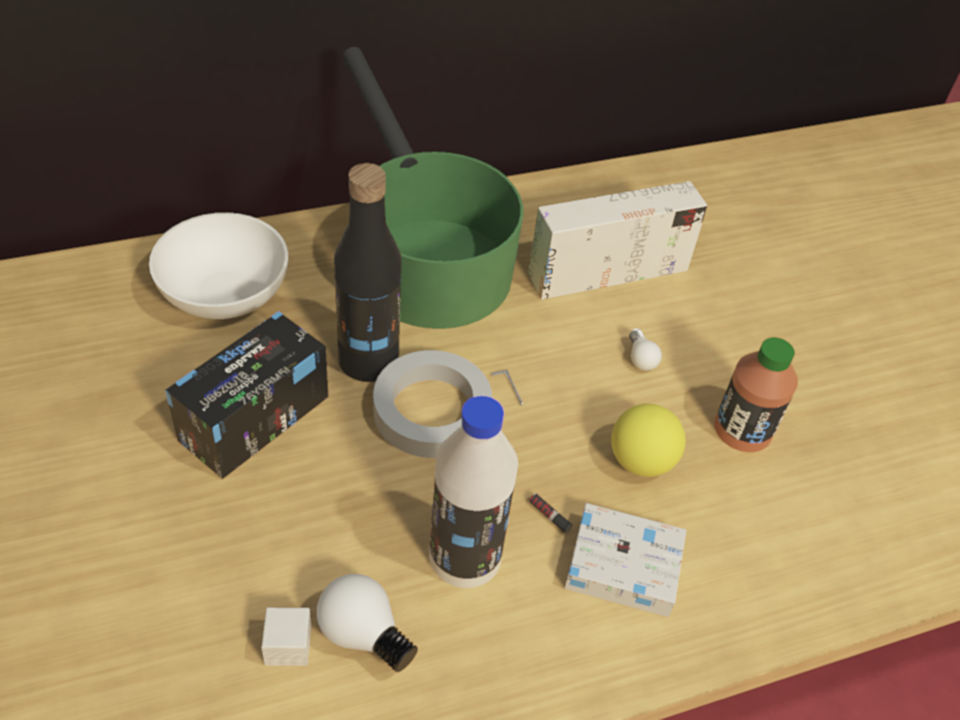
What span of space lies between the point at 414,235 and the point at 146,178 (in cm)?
38.1

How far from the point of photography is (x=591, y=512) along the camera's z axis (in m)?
0.901

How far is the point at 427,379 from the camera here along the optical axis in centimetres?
101.8

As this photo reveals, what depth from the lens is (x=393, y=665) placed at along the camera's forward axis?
0.792 meters

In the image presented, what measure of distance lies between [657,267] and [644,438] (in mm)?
275

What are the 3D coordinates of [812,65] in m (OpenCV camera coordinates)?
(0.490, -0.434, 1.534)

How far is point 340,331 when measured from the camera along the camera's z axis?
0.976 metres

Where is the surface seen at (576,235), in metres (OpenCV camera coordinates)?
(0.097, -0.125, 1.046)

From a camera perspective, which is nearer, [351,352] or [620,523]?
[620,523]

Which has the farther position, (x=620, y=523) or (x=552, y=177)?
(x=552, y=177)

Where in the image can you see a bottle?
(367, 281)

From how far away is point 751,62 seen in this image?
1489 millimetres

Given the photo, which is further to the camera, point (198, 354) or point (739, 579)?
point (198, 354)

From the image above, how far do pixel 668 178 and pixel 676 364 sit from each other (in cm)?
30.0

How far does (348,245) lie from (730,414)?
384 mm

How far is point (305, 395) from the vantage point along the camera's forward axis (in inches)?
37.75

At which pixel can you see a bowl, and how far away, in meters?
[219, 265], 1.094 meters

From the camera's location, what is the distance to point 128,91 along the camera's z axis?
1.197m

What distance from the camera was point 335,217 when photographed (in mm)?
1165
